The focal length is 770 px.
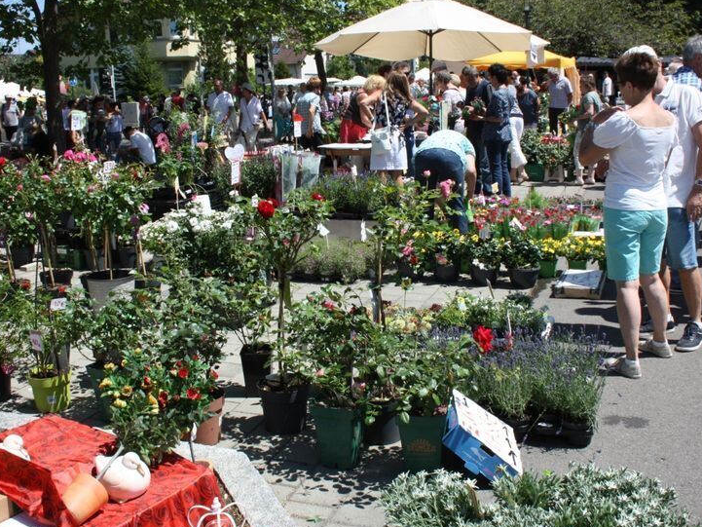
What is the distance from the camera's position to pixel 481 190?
35.8 feet

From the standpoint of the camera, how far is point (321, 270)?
24.7ft

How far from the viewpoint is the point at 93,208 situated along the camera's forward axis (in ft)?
20.7

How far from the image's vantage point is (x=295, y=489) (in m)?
3.81

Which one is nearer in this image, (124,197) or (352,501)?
(352,501)

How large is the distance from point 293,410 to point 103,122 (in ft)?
48.0

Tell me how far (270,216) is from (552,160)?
979 cm

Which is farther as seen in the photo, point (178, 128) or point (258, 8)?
point (258, 8)

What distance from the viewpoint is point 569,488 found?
10.2ft

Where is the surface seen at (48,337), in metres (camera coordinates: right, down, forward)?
(-1.79, 0.44, 4.56)

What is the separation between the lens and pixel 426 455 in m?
3.79

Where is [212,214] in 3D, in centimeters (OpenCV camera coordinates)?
(-115, -41, 641)

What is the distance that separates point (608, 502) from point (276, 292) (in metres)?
2.51

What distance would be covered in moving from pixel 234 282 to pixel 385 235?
1.03 m

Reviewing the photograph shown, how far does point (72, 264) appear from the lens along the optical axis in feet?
28.1

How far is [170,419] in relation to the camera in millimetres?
3356

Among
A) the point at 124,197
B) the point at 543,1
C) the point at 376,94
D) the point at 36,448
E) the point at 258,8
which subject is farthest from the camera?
the point at 543,1

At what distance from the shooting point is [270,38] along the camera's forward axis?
15.5 m

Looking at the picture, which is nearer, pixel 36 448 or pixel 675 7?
pixel 36 448

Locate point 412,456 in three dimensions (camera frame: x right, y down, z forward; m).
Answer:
(0.30, 0.94, 3.83)

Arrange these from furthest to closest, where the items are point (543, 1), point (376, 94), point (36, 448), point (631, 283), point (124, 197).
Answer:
point (543, 1) > point (376, 94) > point (124, 197) > point (631, 283) > point (36, 448)

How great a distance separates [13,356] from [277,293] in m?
1.73

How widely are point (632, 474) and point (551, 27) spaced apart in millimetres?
29498
